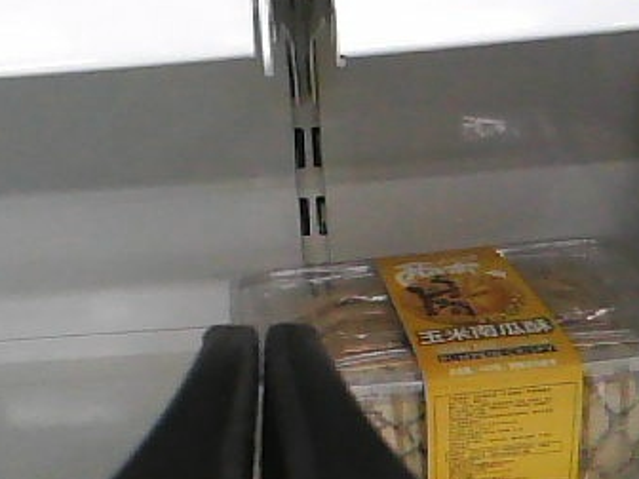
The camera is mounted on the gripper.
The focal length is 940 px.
Question: Tell me the distance from the viewpoint to the snack box located at column 493, row 381. (in centimetres)
Answer: The camera depth at the snack box located at column 493, row 381 is 44.1 cm.

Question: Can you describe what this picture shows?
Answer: A dark two-fingered gripper points toward a clear plastic package with a yellow paper label, sitting on a pale metal shelf with a slotted upright behind it.

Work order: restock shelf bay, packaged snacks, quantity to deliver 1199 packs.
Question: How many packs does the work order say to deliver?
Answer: The work order says to deliver 1199 packs.

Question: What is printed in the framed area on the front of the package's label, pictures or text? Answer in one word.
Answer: Text

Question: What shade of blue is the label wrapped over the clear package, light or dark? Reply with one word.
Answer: Yellow

